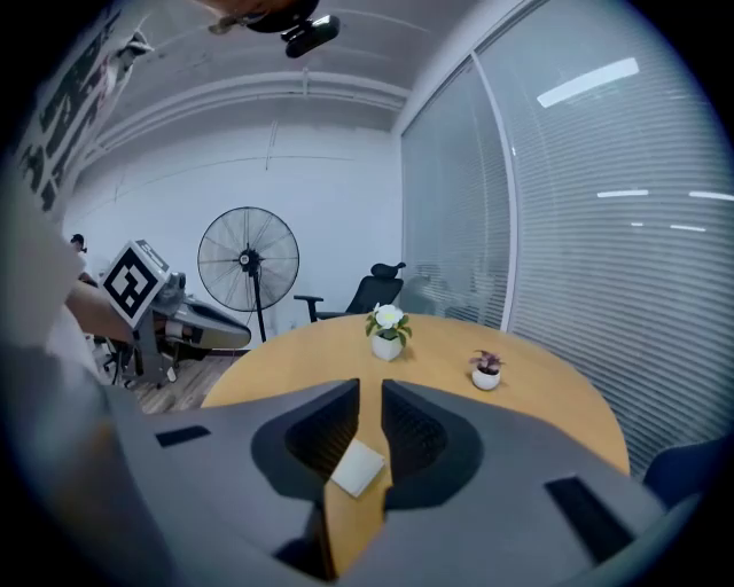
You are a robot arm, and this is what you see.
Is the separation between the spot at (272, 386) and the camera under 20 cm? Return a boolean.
False

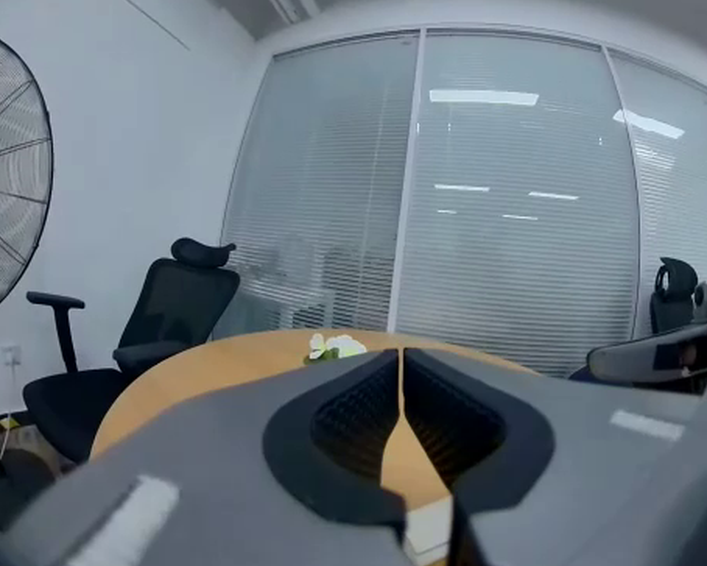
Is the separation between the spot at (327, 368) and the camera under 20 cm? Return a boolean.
True

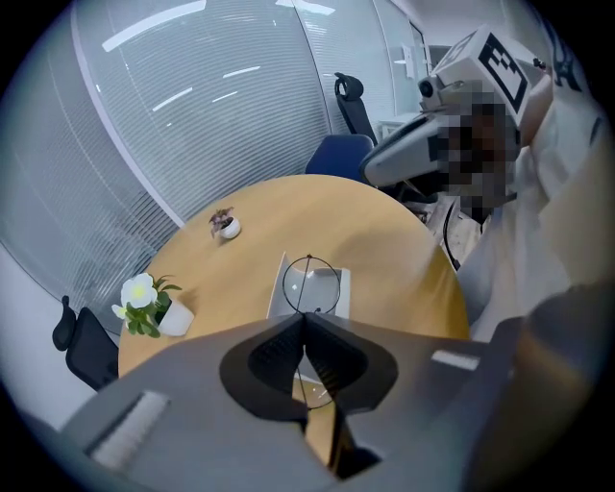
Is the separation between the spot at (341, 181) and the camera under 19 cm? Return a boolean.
False

